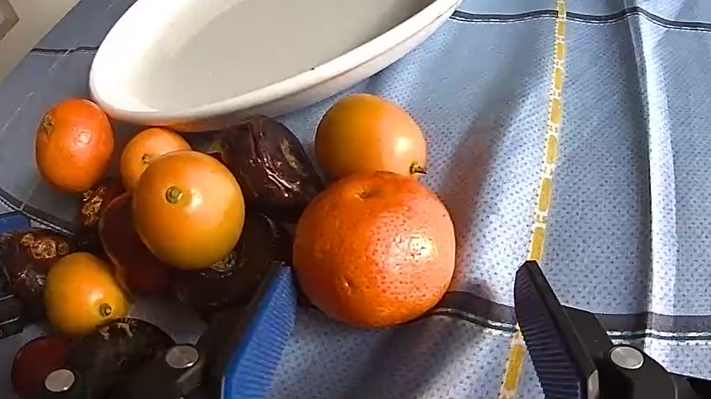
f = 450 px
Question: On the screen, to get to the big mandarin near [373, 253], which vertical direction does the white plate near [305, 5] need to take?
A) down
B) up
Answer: A

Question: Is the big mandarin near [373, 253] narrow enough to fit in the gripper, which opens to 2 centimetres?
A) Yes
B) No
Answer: B

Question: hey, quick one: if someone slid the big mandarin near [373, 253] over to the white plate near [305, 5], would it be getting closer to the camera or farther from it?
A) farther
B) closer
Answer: A

